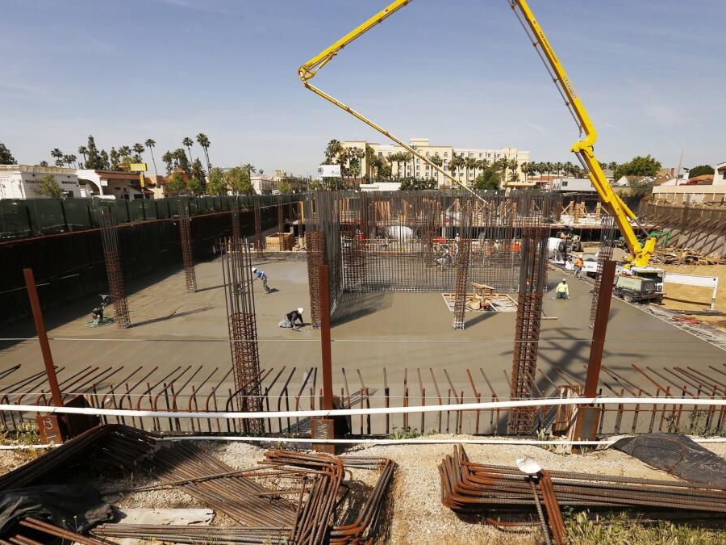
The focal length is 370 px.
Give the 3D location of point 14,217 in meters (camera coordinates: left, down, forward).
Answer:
(13.52, -2.15, 15.88)

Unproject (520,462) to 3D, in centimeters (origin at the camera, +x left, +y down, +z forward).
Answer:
(-167, 199, 375)

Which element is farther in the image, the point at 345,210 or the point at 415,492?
the point at 345,210

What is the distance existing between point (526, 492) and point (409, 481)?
136 cm

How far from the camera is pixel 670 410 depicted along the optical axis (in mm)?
7453

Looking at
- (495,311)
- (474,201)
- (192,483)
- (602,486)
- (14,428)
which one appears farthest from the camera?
(474,201)

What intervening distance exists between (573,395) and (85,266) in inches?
832

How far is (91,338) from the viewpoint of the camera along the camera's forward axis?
13.3 m

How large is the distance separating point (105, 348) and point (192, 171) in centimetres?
7793

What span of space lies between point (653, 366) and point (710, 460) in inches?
298

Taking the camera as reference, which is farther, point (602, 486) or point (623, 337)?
point (623, 337)

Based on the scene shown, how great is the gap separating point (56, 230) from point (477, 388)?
19339 millimetres

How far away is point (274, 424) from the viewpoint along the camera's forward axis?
298 inches

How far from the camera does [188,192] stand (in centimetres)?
7200

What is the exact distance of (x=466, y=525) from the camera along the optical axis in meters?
3.80

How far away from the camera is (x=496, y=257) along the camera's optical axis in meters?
21.1

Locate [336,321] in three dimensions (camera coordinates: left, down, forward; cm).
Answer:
(94, 194, 1474)

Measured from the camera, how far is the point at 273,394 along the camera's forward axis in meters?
9.27

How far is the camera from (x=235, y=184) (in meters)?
68.6

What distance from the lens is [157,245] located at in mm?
24757

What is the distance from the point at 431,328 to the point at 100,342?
11193 mm

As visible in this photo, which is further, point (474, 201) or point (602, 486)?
point (474, 201)

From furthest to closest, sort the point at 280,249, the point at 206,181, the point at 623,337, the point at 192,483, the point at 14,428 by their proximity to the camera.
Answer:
the point at 206,181
the point at 280,249
the point at 623,337
the point at 14,428
the point at 192,483
